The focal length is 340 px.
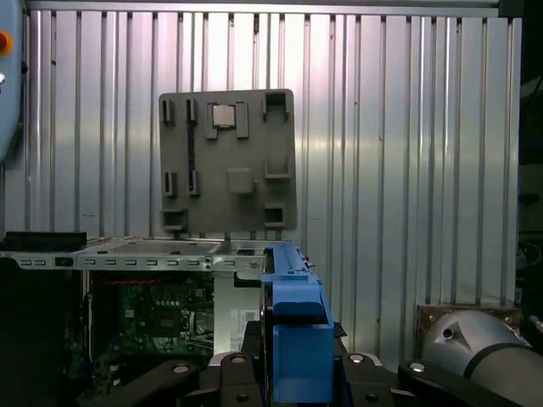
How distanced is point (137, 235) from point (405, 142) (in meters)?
0.449

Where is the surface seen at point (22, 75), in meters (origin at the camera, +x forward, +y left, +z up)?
(0.507, 0.377, 0.201)

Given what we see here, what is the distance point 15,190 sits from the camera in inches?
20.80

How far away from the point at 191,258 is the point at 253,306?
0.283 feet

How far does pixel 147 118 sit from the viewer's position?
52.8cm

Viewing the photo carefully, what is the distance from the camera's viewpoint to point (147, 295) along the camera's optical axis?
1.676ft

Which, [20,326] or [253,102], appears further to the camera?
[253,102]

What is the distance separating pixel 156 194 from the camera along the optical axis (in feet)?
1.736

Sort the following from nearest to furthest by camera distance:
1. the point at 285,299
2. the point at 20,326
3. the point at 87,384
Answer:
the point at 285,299 → the point at 20,326 → the point at 87,384

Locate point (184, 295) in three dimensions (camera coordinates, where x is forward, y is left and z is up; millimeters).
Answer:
(509, 129, -134)

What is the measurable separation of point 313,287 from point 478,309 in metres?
0.515

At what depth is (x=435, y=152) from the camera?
529 mm

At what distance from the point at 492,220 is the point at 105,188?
24.20 inches

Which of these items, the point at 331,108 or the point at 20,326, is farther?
the point at 331,108

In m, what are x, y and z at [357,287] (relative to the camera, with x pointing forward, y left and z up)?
(0.531, -0.139, -0.126)

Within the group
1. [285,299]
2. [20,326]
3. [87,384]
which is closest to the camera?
[285,299]

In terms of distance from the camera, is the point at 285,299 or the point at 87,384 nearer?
the point at 285,299

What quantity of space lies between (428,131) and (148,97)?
1.454 feet

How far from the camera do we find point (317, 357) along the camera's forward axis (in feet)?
0.379

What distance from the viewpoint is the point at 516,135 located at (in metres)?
0.528

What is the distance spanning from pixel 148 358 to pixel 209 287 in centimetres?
14.5

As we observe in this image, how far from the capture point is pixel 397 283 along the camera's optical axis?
0.530m

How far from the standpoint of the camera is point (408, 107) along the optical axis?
0.528 metres
